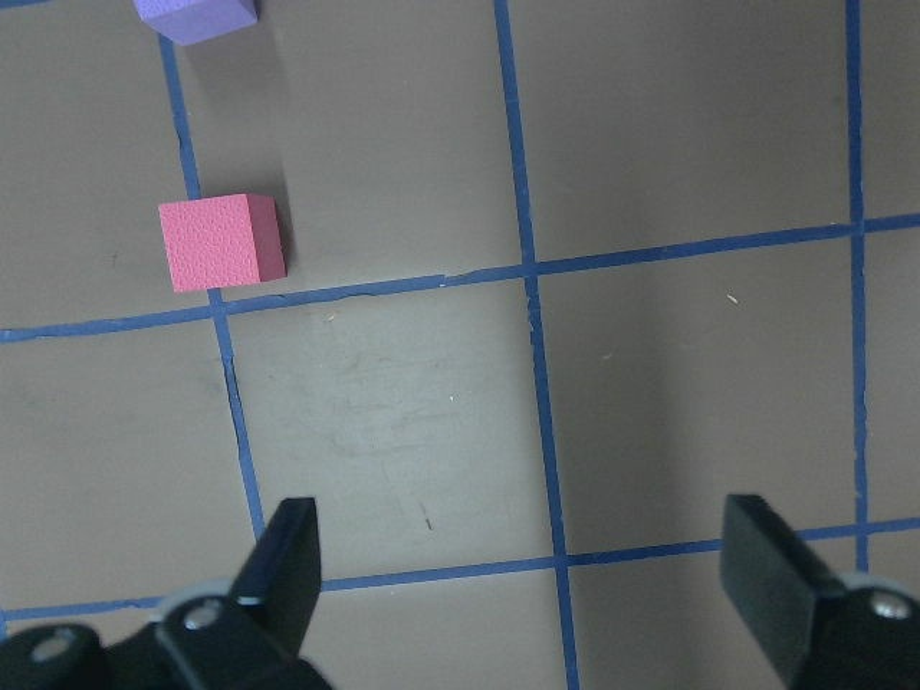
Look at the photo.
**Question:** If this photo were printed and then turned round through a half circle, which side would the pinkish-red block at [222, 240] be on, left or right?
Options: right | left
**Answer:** right

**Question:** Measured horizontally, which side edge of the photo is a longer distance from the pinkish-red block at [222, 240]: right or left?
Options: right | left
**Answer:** right

